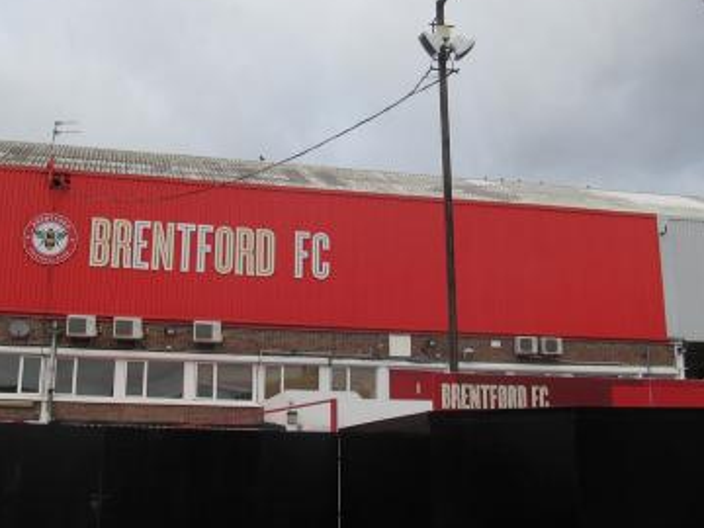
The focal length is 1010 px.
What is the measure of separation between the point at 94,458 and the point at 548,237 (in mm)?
19186

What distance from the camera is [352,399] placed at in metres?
18.5

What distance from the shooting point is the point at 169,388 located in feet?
85.6

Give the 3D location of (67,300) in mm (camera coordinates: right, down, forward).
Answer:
(-7245, 920, 25647)

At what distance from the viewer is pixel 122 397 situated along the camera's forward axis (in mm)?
25578

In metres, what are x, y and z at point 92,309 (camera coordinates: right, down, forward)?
(-6.62, 1.17, 25.75)

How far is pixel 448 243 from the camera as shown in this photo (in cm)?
1676

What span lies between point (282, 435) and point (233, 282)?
44.3 feet

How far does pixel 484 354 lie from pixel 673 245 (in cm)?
747

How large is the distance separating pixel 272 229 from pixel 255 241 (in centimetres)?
59

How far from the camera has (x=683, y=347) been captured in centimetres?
3058

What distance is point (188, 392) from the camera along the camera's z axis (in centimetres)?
2603

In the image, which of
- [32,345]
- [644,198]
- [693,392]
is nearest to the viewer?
[693,392]

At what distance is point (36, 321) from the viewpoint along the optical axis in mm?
25308

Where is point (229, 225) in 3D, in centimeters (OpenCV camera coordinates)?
(-330, -103, 2721)

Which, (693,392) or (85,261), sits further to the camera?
(85,261)

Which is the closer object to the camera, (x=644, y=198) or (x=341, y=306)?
(x=341, y=306)

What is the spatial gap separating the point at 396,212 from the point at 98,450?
16.5 m

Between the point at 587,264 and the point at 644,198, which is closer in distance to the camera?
the point at 587,264

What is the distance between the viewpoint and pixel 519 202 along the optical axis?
31.8m

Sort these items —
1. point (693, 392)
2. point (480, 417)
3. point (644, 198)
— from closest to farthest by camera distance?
point (480, 417), point (693, 392), point (644, 198)

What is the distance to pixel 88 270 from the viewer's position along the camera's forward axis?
26.0 metres

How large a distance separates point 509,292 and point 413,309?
2.95 m
